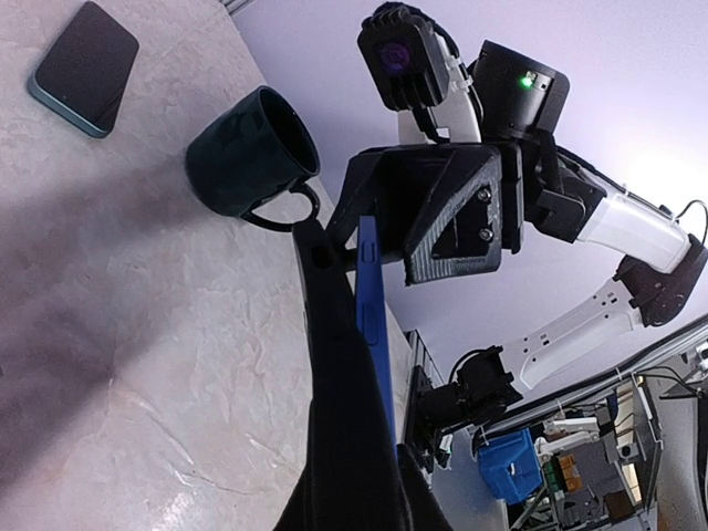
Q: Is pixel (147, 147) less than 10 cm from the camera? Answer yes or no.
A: No.
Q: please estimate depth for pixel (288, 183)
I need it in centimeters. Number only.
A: 30.2
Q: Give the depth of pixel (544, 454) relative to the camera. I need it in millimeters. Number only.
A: 1198
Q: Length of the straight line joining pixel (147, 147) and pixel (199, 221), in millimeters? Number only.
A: 72
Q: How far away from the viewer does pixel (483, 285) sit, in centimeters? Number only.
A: 70.2
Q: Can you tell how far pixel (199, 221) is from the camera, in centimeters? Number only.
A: 28.6
